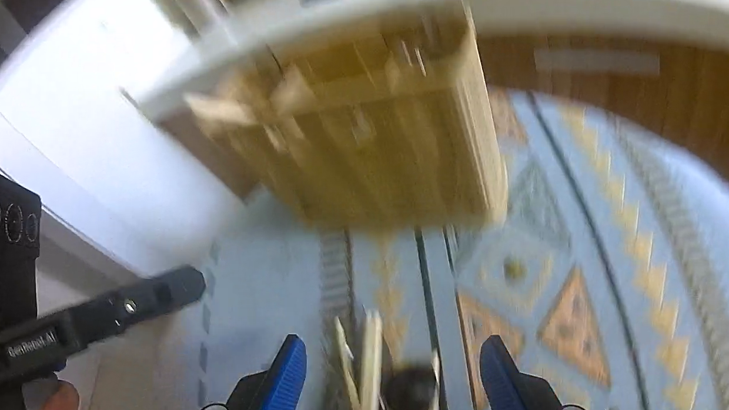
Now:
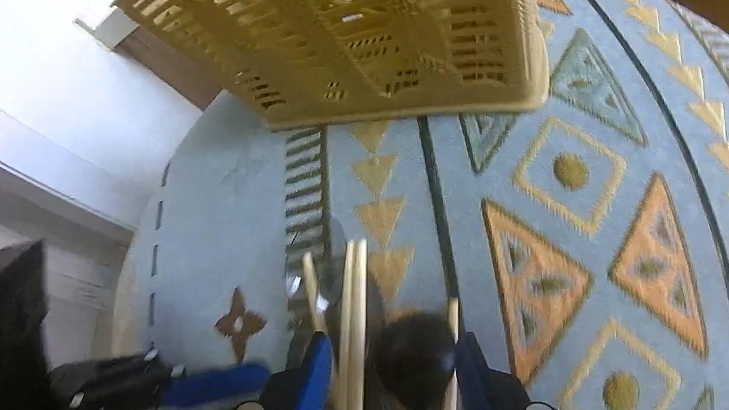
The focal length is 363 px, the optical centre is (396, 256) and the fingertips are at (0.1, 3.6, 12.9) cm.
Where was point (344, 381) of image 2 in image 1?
[364, 408]
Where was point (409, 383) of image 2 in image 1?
[406, 407]
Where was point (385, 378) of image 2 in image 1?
[391, 404]
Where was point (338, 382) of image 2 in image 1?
[360, 408]
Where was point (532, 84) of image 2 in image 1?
[491, 206]
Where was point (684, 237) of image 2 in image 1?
[593, 309]
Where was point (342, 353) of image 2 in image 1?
[363, 389]
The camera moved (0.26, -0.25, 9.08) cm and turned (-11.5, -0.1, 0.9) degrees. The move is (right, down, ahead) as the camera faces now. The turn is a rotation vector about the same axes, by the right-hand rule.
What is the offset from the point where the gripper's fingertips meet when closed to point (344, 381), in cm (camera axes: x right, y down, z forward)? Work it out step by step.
Match in image 1: (364, 408)
Lens distortion: too large to triangulate
Depth by eye ≈ 15.3 cm
Right of the camera ≈ -2.3 cm
Down from the camera ≈ 5.5 cm
Offset = (right, down, depth) − fingertips = (-2.3, 5.5, 15.3) − (0.1, 3.6, 12.9) = (-2.4, 1.9, 2.4) cm
Between the fingers? no
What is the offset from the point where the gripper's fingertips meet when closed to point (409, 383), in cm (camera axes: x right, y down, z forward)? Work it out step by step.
Match in image 1: (406, 407)
Lens distortion: too large to triangulate
Depth by eye ≈ 14.4 cm
Right of the camera ≈ 0.5 cm
Down from the camera ≈ 5.3 cm
Offset = (right, down, depth) − fingertips = (0.5, 5.3, 14.4) − (0.1, 3.6, 12.9) = (0.4, 1.7, 1.5) cm
Between the fingers? no
